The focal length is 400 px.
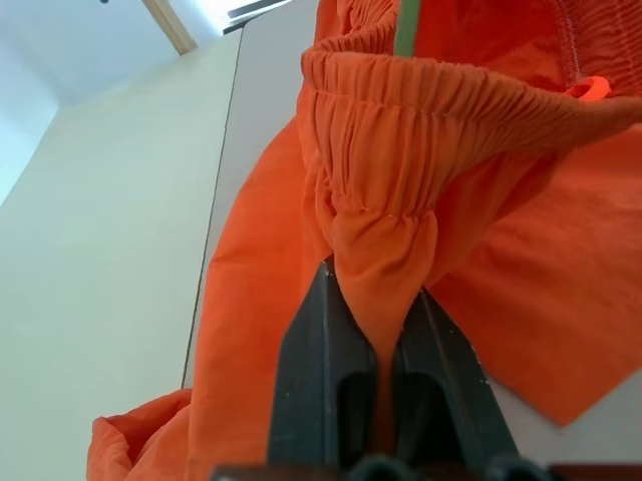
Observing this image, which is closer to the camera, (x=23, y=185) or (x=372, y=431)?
(x=372, y=431)

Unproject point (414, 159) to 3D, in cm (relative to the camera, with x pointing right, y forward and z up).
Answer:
(1.5, 6.3, 1.3)

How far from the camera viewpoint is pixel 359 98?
0.062m

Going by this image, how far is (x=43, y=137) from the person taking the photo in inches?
27.91

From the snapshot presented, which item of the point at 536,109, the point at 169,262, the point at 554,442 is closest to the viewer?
the point at 536,109

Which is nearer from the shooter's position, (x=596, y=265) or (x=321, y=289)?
(x=321, y=289)

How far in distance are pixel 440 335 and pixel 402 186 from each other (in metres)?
0.025

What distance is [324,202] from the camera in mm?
79

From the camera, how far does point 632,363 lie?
0.550 feet

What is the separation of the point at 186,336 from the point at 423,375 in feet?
0.891

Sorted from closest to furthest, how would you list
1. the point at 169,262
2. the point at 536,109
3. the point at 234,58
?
the point at 536,109, the point at 169,262, the point at 234,58

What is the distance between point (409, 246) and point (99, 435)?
0.199 metres

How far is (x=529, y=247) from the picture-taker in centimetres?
20.8

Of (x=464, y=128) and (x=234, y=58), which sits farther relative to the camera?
(x=234, y=58)

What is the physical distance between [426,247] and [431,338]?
0.015 meters

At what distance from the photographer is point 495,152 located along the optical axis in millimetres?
67

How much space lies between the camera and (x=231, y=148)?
42.9 centimetres

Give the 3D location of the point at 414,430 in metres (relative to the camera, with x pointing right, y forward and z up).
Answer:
(0.015, 0.062, -0.030)

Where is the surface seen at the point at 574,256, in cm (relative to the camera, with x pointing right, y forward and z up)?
(12.8, 19.8, -0.7)

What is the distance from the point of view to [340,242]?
0.225ft

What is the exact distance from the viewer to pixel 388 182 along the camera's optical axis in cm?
6.5

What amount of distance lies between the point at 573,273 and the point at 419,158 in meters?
0.173

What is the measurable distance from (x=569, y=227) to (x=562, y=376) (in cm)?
7.9
